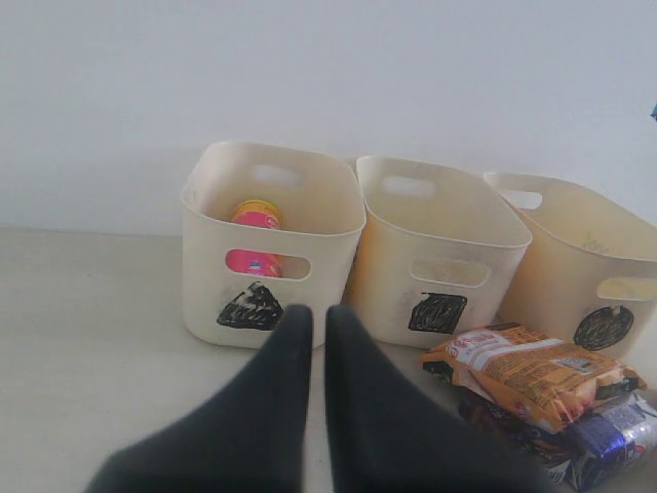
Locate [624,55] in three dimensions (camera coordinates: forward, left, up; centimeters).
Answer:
(65.1, -38.1, 21.4)

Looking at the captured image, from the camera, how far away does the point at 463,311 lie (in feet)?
1.691

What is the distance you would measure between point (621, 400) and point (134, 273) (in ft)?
1.658

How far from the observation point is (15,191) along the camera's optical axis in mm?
612

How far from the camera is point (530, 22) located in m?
0.610

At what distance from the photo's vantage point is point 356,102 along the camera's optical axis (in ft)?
2.078

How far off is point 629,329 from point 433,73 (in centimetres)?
37.4

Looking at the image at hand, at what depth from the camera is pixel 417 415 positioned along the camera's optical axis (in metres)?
0.067

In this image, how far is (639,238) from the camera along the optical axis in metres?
0.619

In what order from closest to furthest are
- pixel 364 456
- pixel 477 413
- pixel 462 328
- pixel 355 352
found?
pixel 364 456, pixel 355 352, pixel 477 413, pixel 462 328

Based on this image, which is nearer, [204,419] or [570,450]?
[204,419]

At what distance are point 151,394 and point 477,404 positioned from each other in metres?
0.284

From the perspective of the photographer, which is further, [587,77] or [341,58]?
[587,77]

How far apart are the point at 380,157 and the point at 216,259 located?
0.308 meters

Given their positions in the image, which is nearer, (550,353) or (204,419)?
(204,419)

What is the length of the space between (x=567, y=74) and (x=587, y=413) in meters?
0.431

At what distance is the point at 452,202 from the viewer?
69.2 cm

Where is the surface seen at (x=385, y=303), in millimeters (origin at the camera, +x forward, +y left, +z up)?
(518, -61, -82)

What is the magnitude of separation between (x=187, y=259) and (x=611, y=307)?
1.481ft

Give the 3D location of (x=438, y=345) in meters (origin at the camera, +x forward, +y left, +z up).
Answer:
(0.502, -0.112, -0.121)

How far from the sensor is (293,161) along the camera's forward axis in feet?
2.142

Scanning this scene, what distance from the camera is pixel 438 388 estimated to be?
49.8 centimetres

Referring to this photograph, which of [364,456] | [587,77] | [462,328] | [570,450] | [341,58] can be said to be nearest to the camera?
[364,456]
